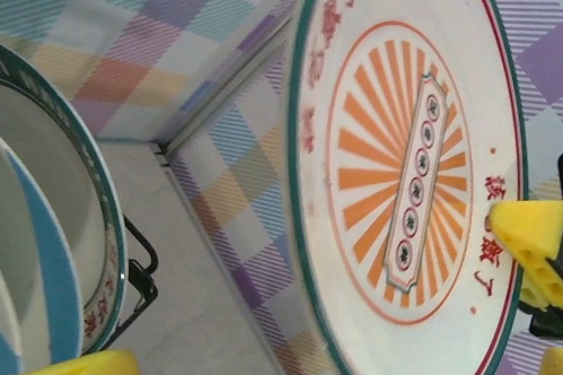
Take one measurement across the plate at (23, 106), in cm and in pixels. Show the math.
Actual span ~ 14.3 cm
Edge pixels: (1, 45), (119, 313)
Span in pixels = sqrt((119 - 1)**2 + (313 - 45)**2) = 293 px
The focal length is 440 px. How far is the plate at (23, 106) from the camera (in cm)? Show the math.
Distance = focal length * actual span / span in pixels = 440 * 14.3 / 293 = 21.5 cm
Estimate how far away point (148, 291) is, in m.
0.368
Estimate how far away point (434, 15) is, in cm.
19.6
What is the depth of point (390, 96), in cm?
17.5
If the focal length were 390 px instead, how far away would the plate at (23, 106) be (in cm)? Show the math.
Distance = focal length * actual span / span in pixels = 390 * 14.3 / 293 = 19.0 cm
